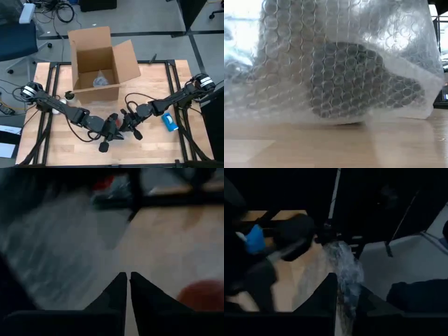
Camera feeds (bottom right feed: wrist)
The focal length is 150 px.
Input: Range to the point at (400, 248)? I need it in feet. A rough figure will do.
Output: 6 feet
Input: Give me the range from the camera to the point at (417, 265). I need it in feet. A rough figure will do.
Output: 6 feet
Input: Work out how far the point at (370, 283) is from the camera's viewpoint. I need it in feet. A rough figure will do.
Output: 5 feet
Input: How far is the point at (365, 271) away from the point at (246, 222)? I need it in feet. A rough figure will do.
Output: 4 feet
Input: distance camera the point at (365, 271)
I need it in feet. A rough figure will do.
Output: 5 feet
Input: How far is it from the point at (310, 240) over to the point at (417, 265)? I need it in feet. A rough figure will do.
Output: 6 feet
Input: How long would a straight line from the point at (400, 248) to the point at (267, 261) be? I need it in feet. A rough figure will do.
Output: 7 feet
